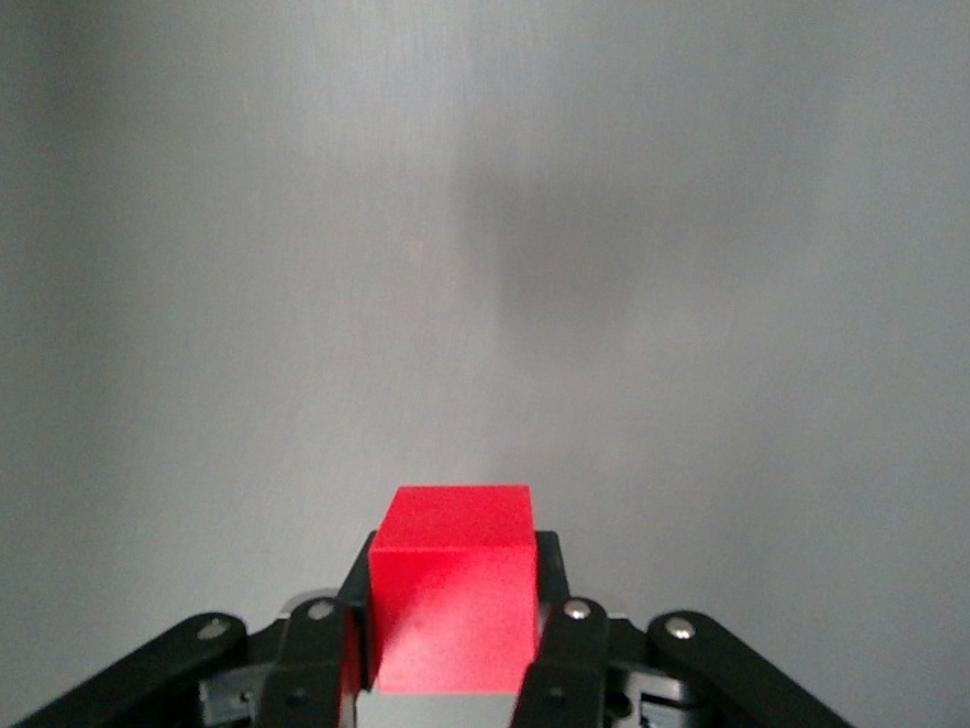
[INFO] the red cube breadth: 3.5 cm
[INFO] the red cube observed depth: 12.2 cm
